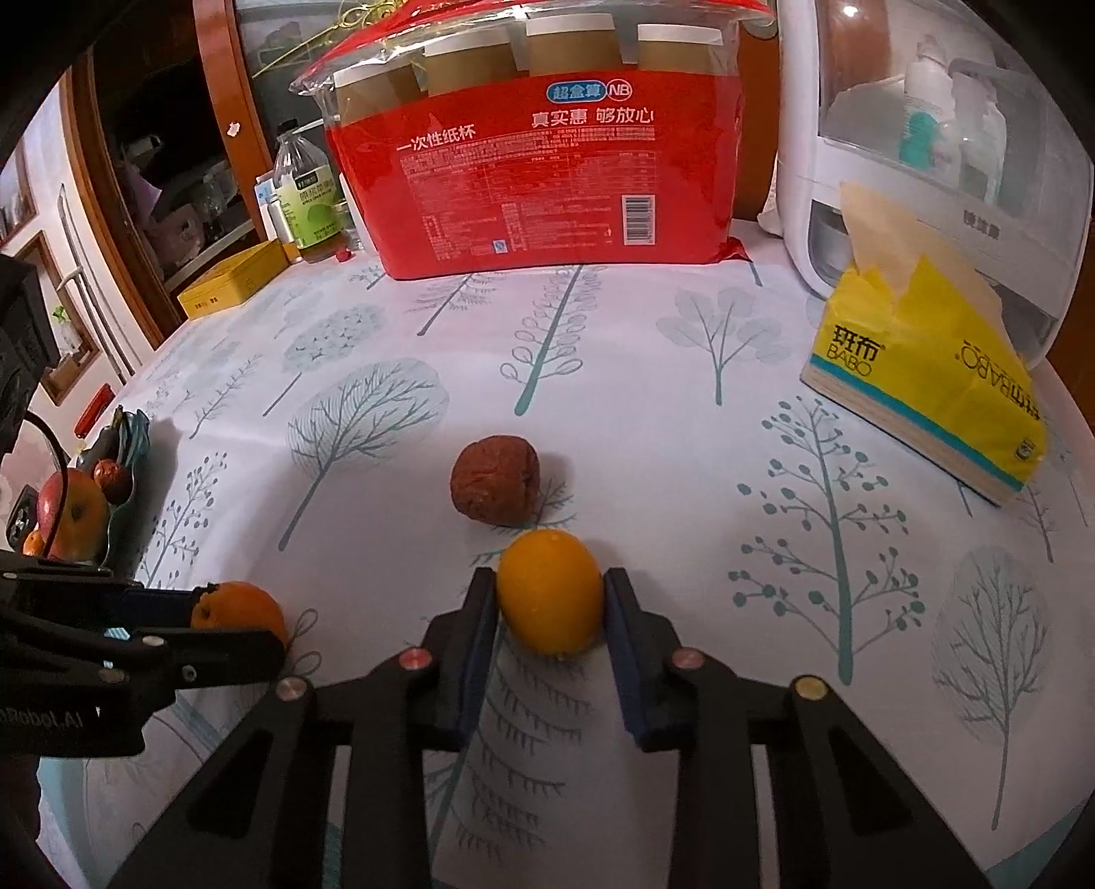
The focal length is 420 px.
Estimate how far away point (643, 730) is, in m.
0.07
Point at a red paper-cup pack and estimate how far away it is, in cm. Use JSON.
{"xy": [547, 184], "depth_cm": 22.4}
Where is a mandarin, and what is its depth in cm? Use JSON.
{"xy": [239, 608], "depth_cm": 10.6}
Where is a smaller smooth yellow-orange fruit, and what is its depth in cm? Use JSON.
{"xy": [551, 595], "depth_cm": 10.3}
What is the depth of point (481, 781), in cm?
9.6
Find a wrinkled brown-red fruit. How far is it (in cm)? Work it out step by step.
Position in the image: (493, 489)
Endpoints: (493, 526), (498, 435)
Size in the image = sqrt((498 - 493)^2 + (526 - 435)^2) = 91 px
Physical size ≈ 3.0 cm
Depth = focal length * physical size / size in the image = 420 * 3.0 / 91 = 13.8 cm
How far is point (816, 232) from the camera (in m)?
0.19
